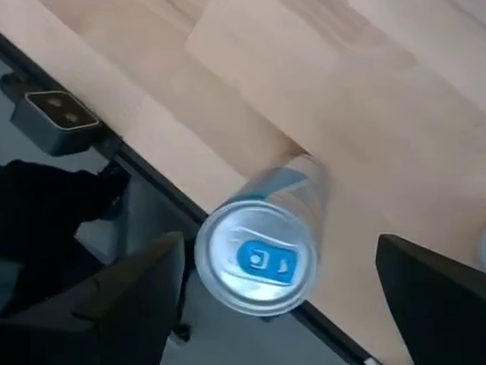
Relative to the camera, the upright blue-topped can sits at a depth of 159 mm.
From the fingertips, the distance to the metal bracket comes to 233 mm.
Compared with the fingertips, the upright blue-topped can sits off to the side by 8 mm to the left.
